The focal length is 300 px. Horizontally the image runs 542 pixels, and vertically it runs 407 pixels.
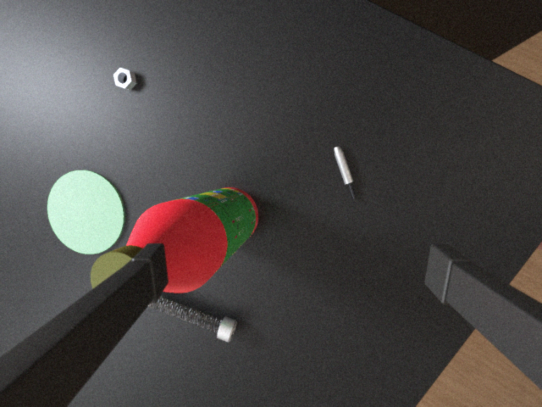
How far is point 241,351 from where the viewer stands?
1.185ft

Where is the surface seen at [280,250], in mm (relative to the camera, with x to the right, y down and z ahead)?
(11, 53, 337)

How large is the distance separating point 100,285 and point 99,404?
43.2 cm

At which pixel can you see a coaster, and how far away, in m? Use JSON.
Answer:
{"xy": [86, 212], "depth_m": 0.366}

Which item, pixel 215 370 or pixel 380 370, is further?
pixel 215 370

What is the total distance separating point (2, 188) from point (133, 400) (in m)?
0.33

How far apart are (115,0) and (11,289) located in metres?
0.39

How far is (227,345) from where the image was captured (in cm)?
36.3

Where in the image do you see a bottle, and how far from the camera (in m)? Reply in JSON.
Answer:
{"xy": [188, 236], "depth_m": 0.185}

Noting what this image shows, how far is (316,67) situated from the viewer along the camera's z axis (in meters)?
0.31

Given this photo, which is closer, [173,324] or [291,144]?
[291,144]

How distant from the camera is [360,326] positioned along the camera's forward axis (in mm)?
334

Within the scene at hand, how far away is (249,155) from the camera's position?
1.080 feet

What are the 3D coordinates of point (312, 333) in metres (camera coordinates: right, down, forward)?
(0.048, 0.150, 0.344)

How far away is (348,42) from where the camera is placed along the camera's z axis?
29.9cm

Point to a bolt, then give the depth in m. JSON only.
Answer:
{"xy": [197, 318], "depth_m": 0.345}

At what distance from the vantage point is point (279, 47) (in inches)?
12.20

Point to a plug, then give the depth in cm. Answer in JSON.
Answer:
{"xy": [344, 170], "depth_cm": 30.7}

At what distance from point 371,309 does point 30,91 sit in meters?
0.48

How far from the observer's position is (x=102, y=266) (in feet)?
0.49

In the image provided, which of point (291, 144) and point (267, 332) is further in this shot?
point (267, 332)

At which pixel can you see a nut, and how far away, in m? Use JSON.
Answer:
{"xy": [120, 79], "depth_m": 0.337}
